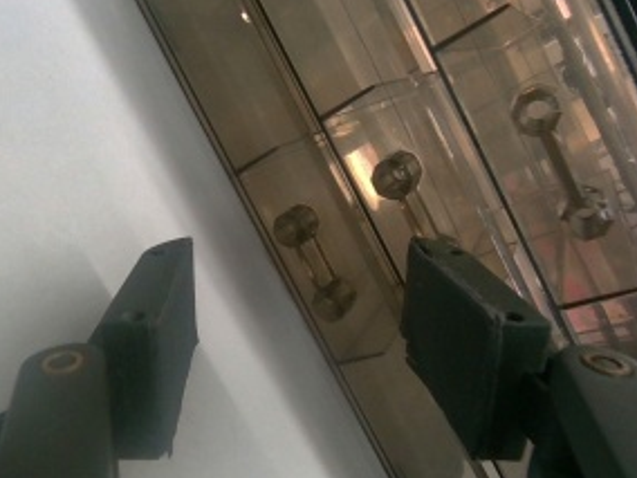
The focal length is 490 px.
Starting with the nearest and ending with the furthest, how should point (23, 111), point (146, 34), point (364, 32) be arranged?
1. point (23, 111)
2. point (364, 32)
3. point (146, 34)

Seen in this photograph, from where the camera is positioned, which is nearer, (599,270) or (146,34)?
(599,270)

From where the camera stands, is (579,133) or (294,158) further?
(294,158)

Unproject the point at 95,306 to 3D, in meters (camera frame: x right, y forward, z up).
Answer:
(-0.051, 0.106, -0.015)

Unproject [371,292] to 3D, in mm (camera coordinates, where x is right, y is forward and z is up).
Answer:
(15, 149, -16)

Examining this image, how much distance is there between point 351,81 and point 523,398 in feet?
0.293

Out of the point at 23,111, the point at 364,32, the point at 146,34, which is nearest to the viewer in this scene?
the point at 23,111

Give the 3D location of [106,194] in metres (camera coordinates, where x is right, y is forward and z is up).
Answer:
(-0.053, 0.118, 0.011)

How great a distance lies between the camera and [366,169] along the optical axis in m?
0.137

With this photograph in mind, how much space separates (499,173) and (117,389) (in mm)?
99

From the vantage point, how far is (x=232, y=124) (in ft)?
0.491

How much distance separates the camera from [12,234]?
0.313 ft

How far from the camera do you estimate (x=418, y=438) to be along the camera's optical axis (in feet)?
0.533

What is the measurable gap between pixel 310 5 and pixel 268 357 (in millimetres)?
100

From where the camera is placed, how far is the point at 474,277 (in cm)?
8.7

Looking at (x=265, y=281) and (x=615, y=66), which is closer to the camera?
(x=615, y=66)

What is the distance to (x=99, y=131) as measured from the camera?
0.122 m

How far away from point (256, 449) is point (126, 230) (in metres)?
0.069

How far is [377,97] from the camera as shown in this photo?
0.131m

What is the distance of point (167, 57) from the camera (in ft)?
0.493

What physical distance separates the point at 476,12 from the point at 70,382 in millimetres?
113

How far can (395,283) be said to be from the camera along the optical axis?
14.4 cm

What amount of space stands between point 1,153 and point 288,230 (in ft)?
0.267
